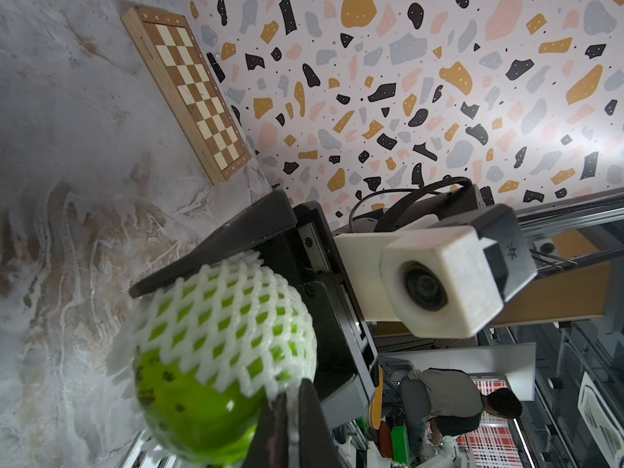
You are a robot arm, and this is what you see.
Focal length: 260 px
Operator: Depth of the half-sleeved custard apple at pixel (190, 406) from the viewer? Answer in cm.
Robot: 8.6 cm
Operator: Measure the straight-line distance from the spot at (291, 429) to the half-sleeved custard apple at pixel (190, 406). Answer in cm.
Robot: 3.9 cm
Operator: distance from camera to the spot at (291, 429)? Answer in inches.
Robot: 2.8 in
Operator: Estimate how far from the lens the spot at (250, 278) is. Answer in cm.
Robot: 11.3 cm
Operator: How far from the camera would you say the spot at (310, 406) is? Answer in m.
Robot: 0.075 m
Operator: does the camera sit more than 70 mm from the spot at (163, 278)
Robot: yes
